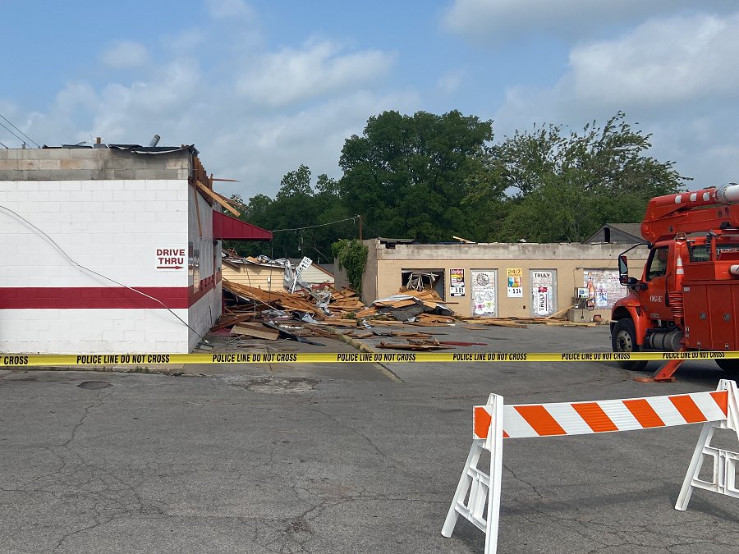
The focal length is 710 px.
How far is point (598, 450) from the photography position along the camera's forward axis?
7.95 meters

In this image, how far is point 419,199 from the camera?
6938cm

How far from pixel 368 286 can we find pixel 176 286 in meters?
20.8

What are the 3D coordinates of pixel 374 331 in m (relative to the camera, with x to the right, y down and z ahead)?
(0.18, 1.83, 24.05)

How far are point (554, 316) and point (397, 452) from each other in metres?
26.1

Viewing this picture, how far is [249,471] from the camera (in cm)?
675

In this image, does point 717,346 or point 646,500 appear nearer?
point 646,500

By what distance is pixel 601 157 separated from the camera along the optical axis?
64.6 m

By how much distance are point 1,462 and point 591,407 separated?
18.2ft

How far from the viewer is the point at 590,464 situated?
734cm

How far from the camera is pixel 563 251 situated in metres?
33.4

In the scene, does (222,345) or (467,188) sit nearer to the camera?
(222,345)

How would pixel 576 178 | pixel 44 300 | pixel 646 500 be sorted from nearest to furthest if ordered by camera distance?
pixel 646 500
pixel 44 300
pixel 576 178

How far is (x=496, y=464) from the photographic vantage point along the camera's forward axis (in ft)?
15.3

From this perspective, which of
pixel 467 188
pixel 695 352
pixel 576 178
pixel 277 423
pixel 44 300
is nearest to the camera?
pixel 277 423

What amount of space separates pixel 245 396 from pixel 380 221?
61199mm

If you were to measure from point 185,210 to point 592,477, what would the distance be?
10.9m

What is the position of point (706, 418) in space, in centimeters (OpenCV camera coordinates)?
(264, 110, 557)

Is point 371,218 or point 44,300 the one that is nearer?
point 44,300

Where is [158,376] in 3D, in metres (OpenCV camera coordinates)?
(-3.92, 1.84, 13.19)

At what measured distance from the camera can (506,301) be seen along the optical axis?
33125 millimetres

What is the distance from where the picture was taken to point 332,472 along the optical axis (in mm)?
6805

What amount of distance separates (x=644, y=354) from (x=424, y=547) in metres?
6.25
